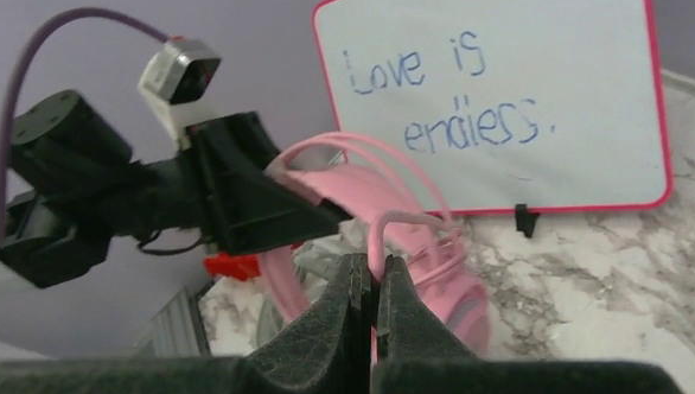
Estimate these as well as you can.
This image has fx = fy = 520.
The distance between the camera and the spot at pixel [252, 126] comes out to 41.9 centimeters.
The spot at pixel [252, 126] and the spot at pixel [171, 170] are 7.0 centimeters apart.
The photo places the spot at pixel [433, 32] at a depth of 58.5 centimeters.
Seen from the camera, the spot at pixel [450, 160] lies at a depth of 61.9 centimeters.
